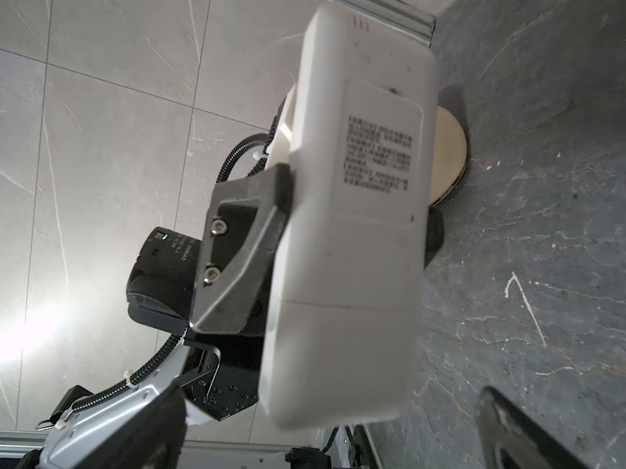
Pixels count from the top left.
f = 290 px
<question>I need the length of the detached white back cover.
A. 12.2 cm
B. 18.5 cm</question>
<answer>A</answer>
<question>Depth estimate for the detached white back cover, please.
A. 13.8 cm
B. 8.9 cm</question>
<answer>B</answer>
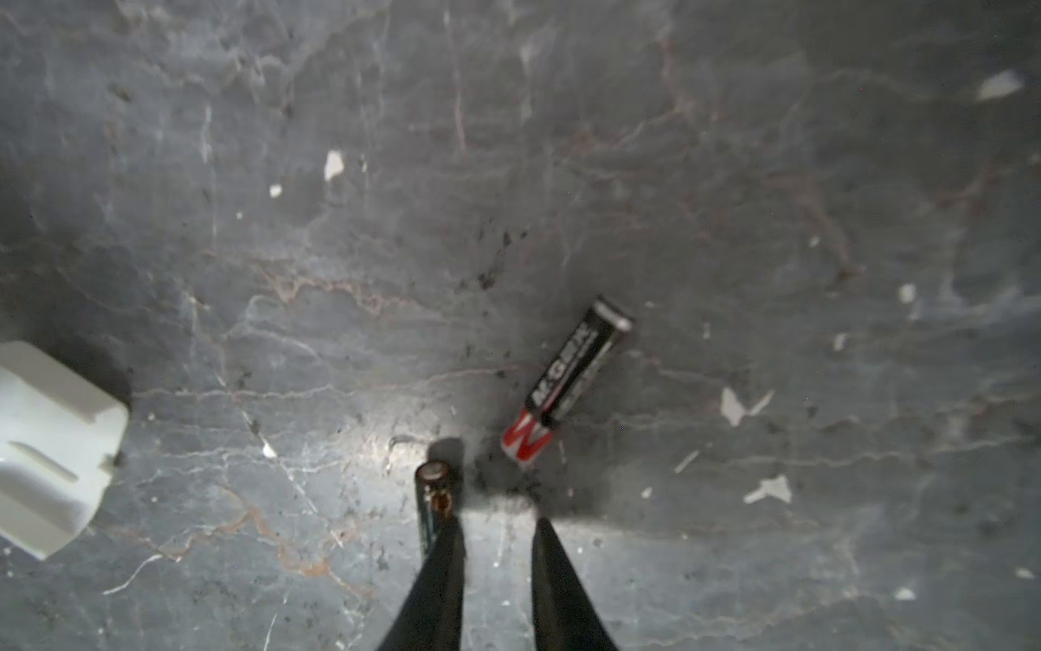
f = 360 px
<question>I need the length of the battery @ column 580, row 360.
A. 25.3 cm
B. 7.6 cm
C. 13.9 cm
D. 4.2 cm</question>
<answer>D</answer>
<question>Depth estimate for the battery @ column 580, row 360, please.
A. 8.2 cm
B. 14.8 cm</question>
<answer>A</answer>
